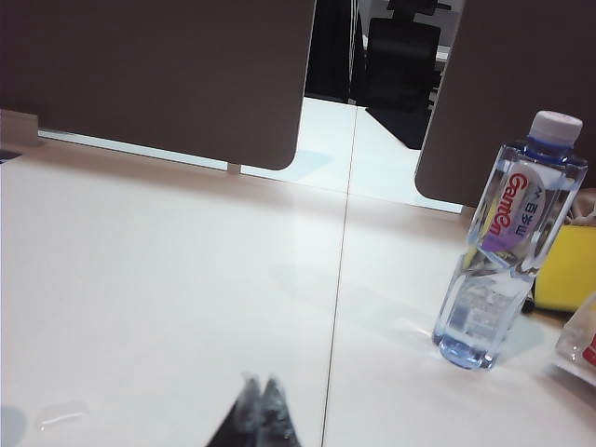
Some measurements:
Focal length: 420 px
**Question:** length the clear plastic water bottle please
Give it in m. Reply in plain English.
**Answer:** It comes to about 0.233 m.

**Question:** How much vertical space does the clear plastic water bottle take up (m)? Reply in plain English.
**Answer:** Its top is 0.227 m up.

